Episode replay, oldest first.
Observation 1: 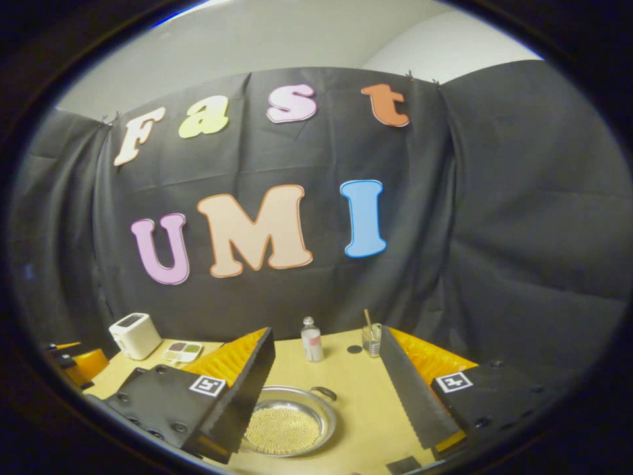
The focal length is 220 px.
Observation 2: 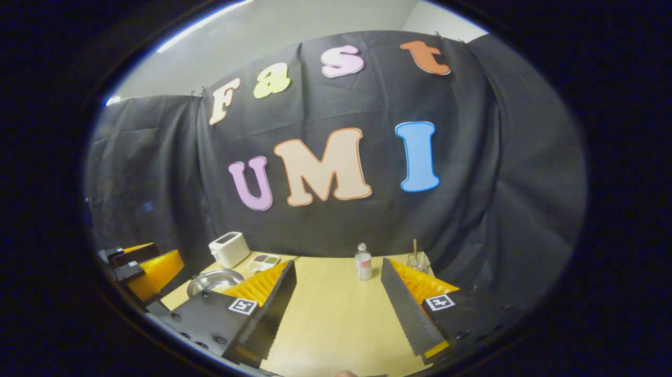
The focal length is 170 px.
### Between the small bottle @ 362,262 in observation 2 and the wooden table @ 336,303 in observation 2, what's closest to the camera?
wooden table

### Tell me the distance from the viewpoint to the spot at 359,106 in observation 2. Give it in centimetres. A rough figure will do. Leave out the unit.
58

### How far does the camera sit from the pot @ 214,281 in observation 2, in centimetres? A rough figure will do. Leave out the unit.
46

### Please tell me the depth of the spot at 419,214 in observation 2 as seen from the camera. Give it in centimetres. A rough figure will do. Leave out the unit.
64

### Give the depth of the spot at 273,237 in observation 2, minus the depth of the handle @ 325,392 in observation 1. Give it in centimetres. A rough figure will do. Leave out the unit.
41

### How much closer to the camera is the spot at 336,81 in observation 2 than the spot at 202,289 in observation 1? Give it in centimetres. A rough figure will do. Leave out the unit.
14

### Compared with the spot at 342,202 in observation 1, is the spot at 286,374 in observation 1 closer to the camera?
yes

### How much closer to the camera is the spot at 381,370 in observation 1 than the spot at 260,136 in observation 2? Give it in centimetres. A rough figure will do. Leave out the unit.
20

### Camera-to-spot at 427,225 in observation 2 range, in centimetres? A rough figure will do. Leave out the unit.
64

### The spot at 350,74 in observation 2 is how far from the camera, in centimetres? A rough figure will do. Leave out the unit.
54

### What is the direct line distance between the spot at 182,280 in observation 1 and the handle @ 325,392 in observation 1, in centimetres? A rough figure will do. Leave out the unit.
65

